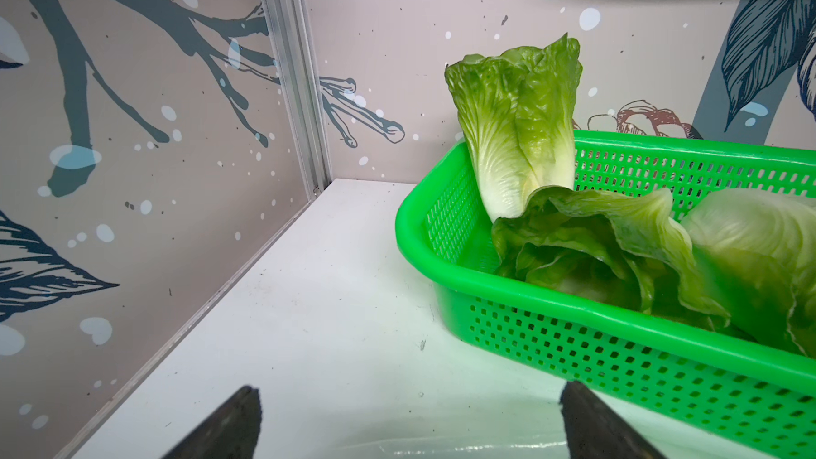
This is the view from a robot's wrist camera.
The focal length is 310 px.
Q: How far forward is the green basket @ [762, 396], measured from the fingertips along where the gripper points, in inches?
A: About 1.4 inches along the axis.
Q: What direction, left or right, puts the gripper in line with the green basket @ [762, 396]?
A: The green basket @ [762, 396]? right.
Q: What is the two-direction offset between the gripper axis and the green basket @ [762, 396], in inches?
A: Move 6.9 inches to the right and 2.0 inches down.
